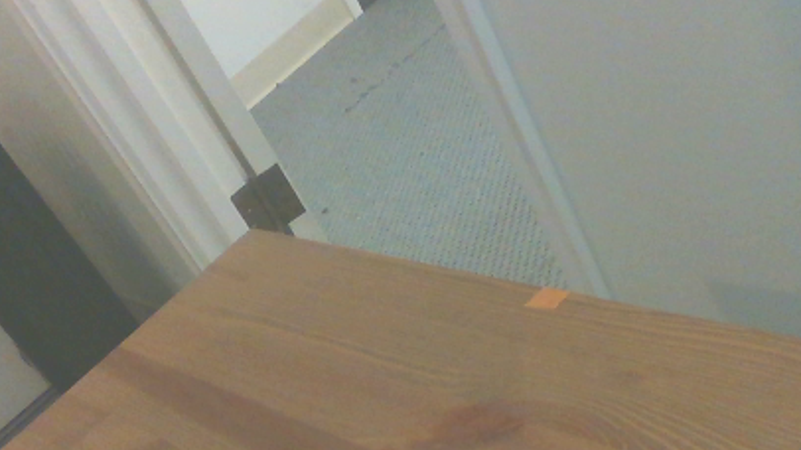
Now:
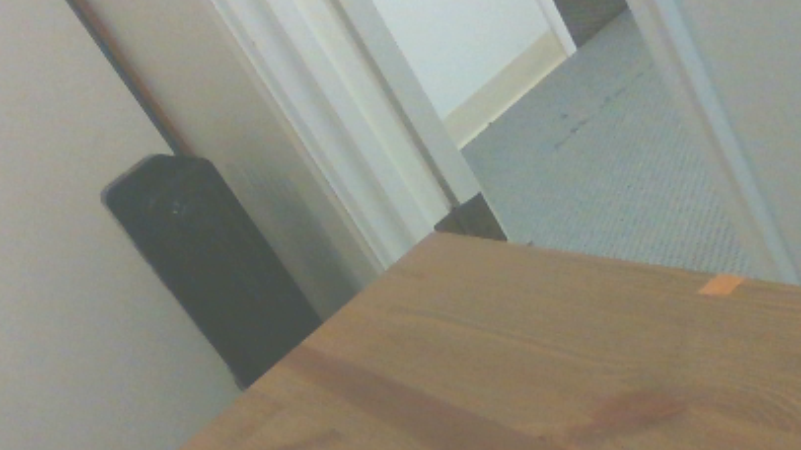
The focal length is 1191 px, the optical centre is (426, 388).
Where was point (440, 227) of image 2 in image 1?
[239, 202]
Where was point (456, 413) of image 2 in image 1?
[294, 425]
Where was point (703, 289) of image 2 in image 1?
[530, 302]
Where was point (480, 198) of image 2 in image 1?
[276, 168]
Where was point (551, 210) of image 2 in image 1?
[345, 177]
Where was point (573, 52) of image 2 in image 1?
[359, 14]
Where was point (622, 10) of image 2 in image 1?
out of view
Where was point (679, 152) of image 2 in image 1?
[469, 122]
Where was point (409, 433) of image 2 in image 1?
[246, 445]
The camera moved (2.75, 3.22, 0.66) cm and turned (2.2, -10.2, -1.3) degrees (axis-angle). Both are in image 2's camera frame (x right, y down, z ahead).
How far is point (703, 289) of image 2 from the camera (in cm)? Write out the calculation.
In image 1: (530, 302)
Lens distortion: small
Corrected for the turn = (530, 302) rotated by (-2.2, 10.2, 1.3) degrees = (750, 351)
Parallax in y = 351 − 289 = 62 px
Pixels from centre = 351 − 388 = -37 px
Depth = (focal length × move down − pixels from centre × move ahead) / parallax = (1191 × 3.22 − (-37) × 0.66) / 62 = (3835.02 − (-24.42)) / 62 = 3859.44 / 62 = 62.2 cm
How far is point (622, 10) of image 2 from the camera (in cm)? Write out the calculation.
In image 1: out of view, so can't triangulate
Depth ≈ 345.1 cm
